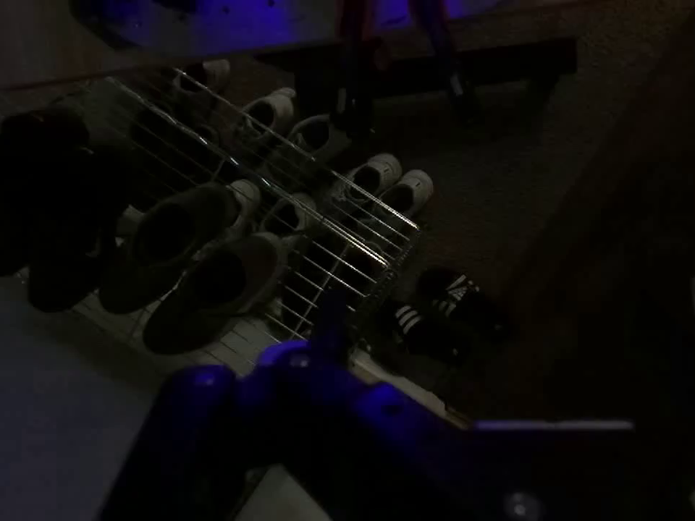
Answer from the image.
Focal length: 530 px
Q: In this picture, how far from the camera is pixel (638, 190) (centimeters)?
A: 109.5 centimeters
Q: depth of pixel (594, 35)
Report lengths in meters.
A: 1.048 meters
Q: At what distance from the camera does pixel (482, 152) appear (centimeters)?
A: 115.4 centimeters
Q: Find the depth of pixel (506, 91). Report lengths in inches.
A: 43.8 inches
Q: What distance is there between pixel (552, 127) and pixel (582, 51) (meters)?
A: 0.160 meters
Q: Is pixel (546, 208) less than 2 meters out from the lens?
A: yes
